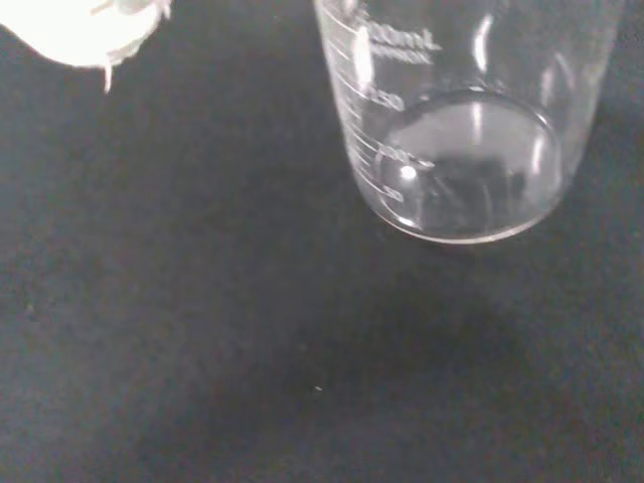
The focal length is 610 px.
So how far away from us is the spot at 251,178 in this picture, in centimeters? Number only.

20.1

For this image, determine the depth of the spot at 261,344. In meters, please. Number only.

0.172

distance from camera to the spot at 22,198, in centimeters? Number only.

21.0

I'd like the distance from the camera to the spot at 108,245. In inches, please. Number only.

7.7

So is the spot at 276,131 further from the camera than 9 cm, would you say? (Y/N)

Y

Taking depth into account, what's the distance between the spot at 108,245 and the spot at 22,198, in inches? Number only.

1.6

